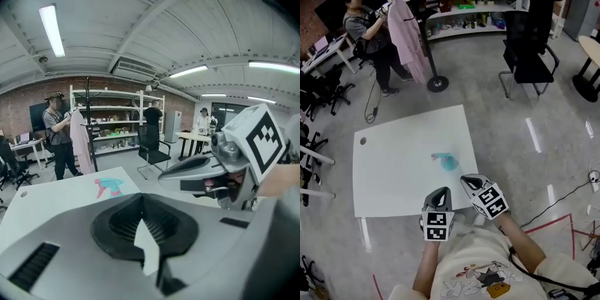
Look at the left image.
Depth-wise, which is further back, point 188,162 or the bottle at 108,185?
The farther one is the bottle at 108,185.
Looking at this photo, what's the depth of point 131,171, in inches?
It's about 77.9 in away.
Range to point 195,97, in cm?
519.8 cm.
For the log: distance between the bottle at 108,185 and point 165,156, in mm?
About 1386 mm.
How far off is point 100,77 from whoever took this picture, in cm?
It's about 220.7 cm away.
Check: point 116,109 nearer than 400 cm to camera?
yes
